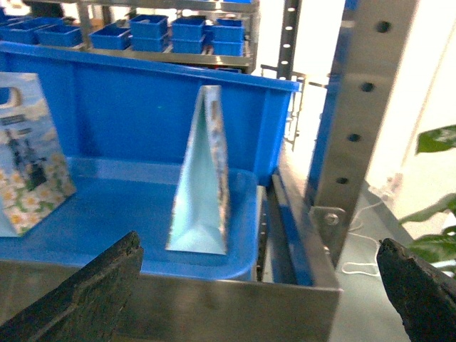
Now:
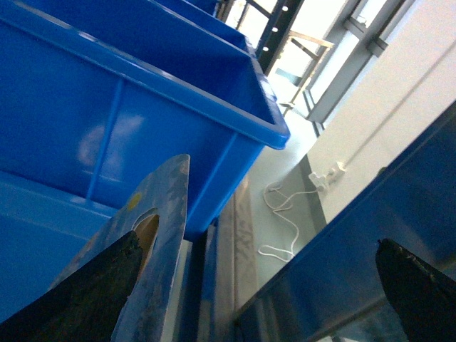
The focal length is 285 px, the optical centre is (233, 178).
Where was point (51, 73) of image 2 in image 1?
[165, 90]
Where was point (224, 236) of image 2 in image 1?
[284, 173]
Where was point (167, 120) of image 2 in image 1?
[227, 96]
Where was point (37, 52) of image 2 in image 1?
[158, 81]
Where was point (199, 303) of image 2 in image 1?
[279, 208]
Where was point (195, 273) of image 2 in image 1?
[272, 199]
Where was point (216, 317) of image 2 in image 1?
[290, 199]
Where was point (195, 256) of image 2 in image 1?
[269, 192]
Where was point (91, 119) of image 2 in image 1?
[188, 110]
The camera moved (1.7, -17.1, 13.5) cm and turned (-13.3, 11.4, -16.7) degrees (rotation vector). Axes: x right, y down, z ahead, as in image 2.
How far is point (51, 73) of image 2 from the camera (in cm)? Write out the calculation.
Match in image 1: (165, 90)
Lens distortion: small
Without the rotation = (165, 90) rotated by (13.3, -11.4, 16.7) degrees = (135, -27)
Shift in y = -27 − 73 = -100 px
Pixels from centre = -27 − 178 = -205 px
Depth = (focal length × move down − pixels from centre × move ahead) / shift = (285 × (-17.1) − (-205) × 13.5) / (-100) = (-4873.5 − (-2767.5)) / (-100) = -2106 / (-100) = 21.1 cm
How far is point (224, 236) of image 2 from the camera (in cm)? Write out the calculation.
Match in image 1: (284, 173)
Lens distortion: small
Without the rotation = (284, 173) rotated by (13.3, -11.4, 16.7) degrees = (237, 114)
Shift in y = 114 − 236 = -122 px
Pixels from centre = 114 − 178 = -64 px
Depth = (focal length × move down − pixels from centre × move ahead) / shift = (285 × (-17.1) − (-64) × 13.5) / (-122) = (-4873.5 − (-864)) / (-122) = -4009.5 / (-122) = 32.9 cm
